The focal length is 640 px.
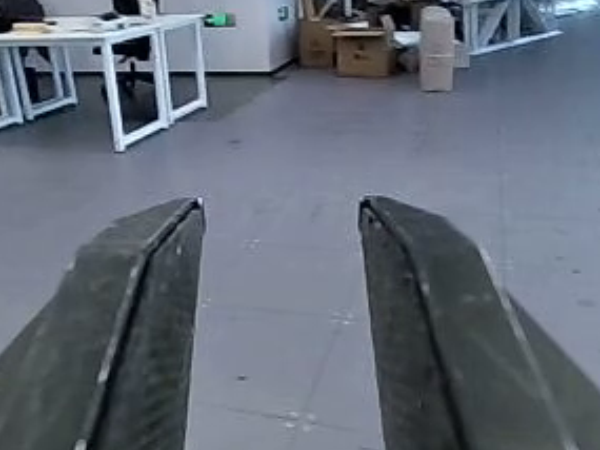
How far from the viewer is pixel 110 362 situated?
6.3 centimetres

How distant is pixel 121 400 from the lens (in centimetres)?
6.2

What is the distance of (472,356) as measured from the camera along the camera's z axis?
63mm

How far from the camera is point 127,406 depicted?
0.064m

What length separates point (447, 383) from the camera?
0.202ft
